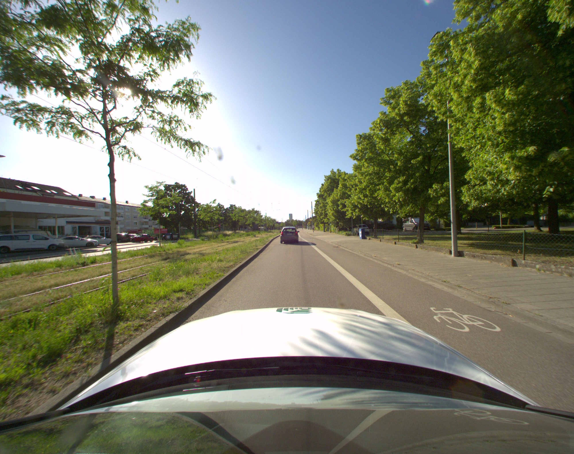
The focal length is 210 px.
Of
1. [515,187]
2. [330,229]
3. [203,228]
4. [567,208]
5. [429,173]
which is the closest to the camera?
[515,187]

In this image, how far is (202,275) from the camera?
634 cm

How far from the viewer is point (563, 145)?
14.4 ft

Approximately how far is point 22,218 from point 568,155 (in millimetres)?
50013

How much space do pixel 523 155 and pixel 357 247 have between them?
31.3 ft

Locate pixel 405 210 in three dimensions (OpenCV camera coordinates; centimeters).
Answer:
(742, -99, 1388)

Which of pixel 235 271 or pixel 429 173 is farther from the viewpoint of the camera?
pixel 429 173

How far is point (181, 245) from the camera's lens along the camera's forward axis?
20775mm

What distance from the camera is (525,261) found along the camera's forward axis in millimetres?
5949

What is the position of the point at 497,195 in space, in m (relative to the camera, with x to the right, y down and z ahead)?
(6.73, -0.98, 7.00)

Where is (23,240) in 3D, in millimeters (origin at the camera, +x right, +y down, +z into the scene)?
(-28071, 1511, 22500)

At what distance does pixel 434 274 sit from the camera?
19.3ft

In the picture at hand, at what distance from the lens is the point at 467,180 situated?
625 cm

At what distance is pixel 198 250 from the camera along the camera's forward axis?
1554 centimetres

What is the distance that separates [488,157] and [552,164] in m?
1.52

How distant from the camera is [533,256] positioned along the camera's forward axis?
6.57 metres

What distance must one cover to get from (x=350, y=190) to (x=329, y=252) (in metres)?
10.4

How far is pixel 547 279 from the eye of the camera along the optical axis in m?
4.85

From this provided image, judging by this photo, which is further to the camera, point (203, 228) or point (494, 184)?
point (203, 228)

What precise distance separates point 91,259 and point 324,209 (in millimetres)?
29849

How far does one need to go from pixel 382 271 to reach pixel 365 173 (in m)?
7.94

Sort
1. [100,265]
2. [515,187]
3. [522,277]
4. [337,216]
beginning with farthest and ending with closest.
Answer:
[337,216] → [100,265] → [515,187] → [522,277]

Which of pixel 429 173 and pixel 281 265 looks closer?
pixel 281 265
